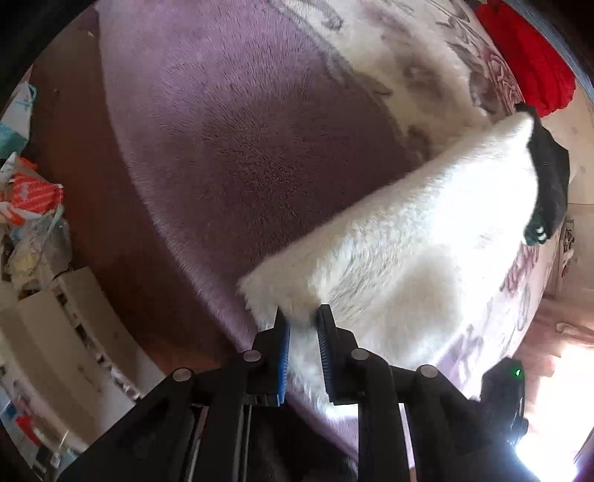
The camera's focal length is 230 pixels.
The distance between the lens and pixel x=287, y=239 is 21.1 cm.
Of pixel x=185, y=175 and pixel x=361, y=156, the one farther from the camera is pixel x=361, y=156.
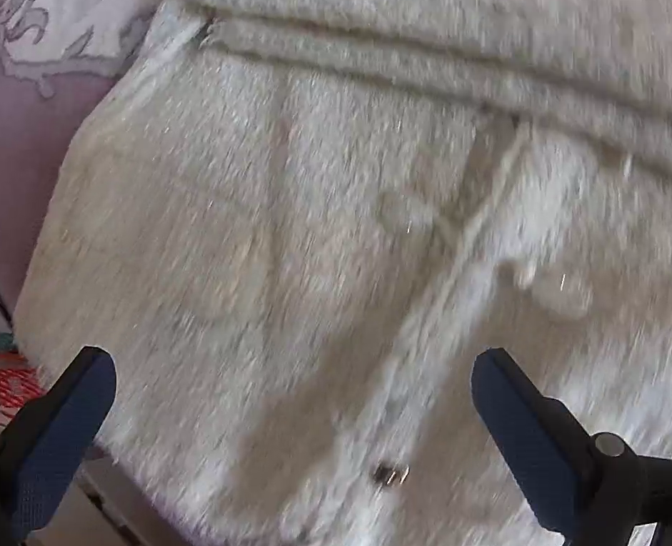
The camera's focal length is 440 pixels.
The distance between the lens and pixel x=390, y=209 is 17.5 cm.
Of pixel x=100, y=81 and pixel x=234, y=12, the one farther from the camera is pixel x=100, y=81.
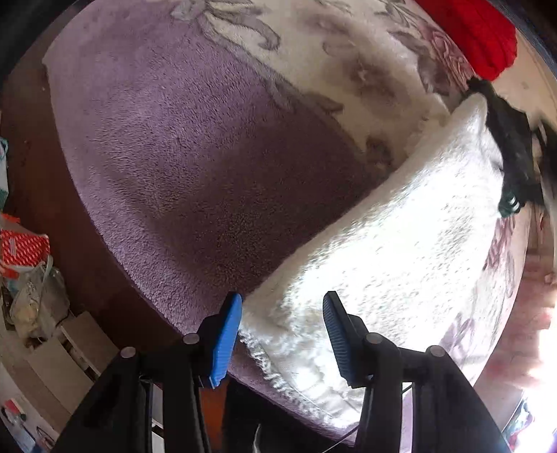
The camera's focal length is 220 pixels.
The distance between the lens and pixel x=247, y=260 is 20.1 cm.
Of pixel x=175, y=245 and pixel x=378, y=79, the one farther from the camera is pixel x=378, y=79.
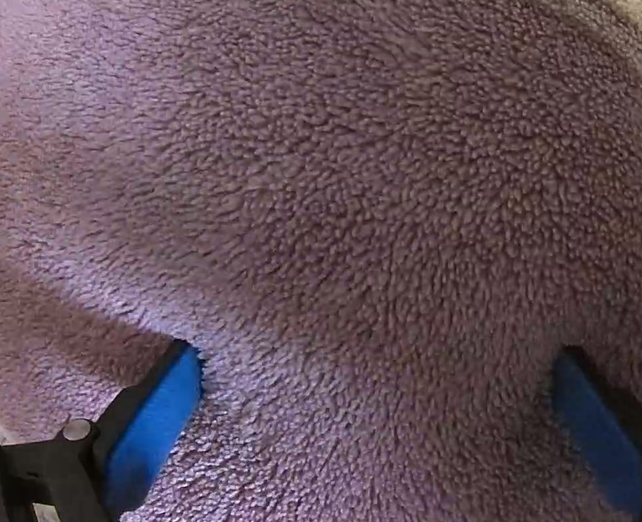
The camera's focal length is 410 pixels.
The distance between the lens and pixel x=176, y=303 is 11.9 cm.
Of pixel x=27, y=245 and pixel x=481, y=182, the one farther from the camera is pixel x=27, y=245.
